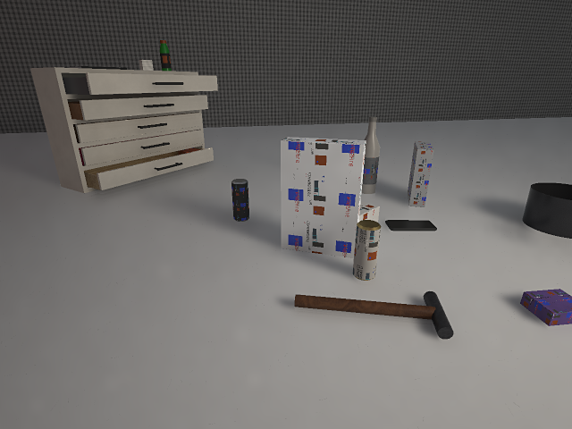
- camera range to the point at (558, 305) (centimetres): 63.7
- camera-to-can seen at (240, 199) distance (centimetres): 106.2
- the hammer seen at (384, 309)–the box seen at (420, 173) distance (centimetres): 69.1
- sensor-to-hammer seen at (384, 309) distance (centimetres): 64.2
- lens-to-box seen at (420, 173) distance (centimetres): 117.9
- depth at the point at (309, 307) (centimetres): 66.8
